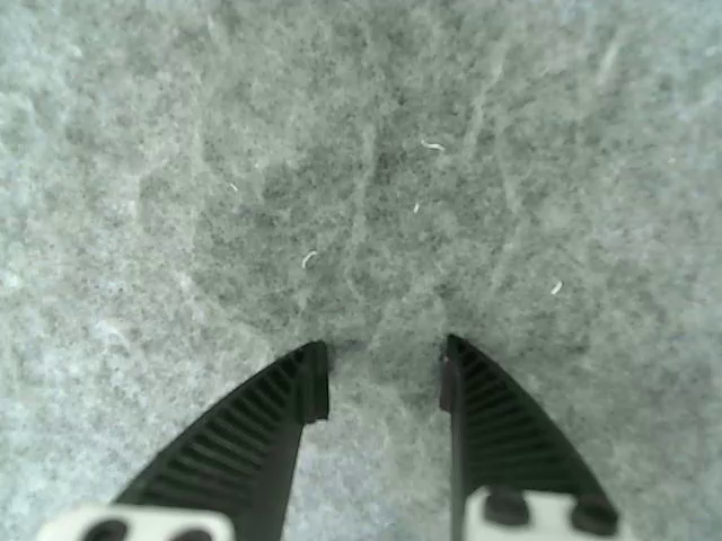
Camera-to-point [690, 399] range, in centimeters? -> approx. 12.1 cm
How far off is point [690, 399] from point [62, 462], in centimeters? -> approx. 15.5 cm
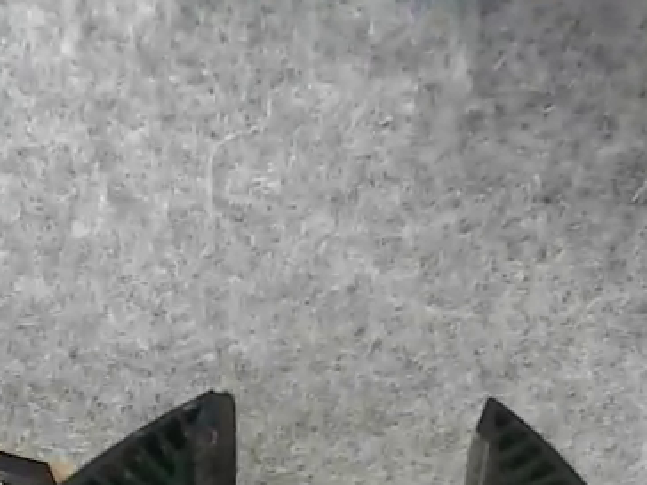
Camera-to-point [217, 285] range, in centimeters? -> approx. 19.0 cm
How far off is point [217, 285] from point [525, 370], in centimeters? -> approx. 8.0 cm
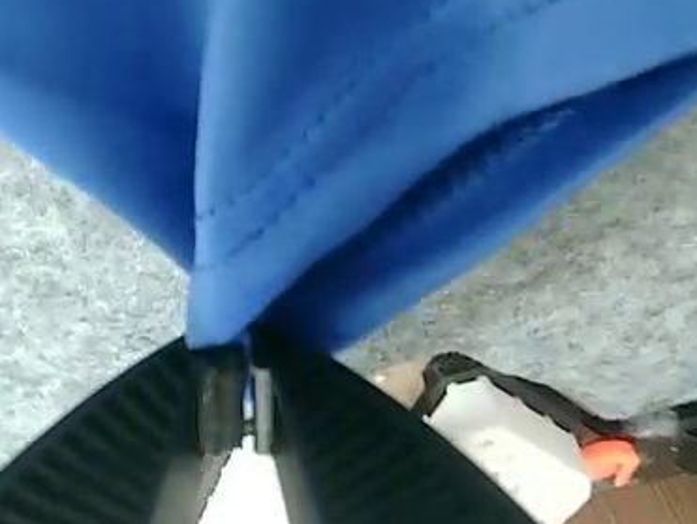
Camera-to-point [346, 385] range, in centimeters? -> approx. 11.5 cm
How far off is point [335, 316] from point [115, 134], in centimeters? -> approx. 4.8 cm
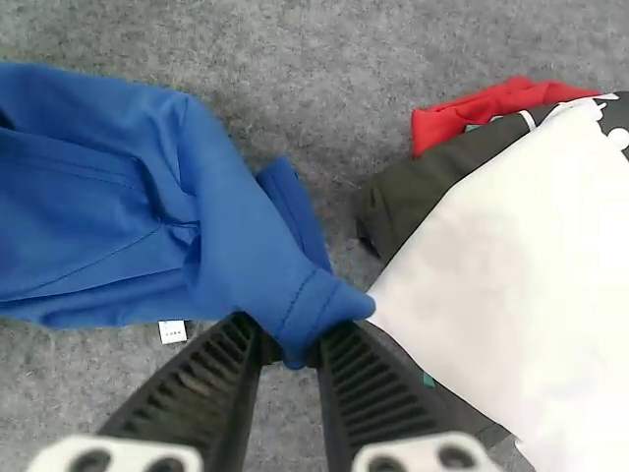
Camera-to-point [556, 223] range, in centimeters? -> approx. 21.5 cm
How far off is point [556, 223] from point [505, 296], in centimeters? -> approx. 4.4 cm
